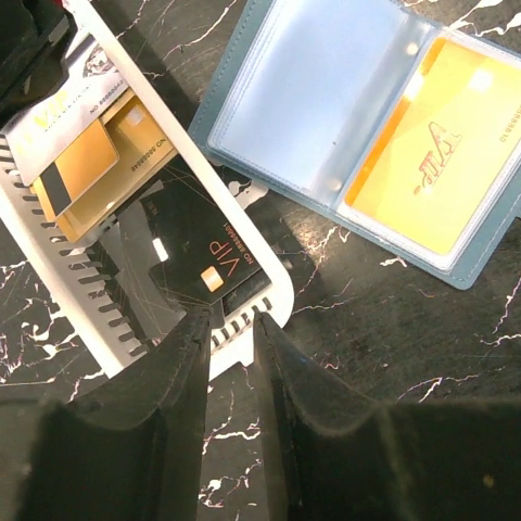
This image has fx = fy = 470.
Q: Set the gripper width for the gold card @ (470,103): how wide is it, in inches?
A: 2.1 inches
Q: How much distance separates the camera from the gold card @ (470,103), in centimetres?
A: 20.8 centimetres
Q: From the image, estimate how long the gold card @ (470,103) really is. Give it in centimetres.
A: 8.6 centimetres
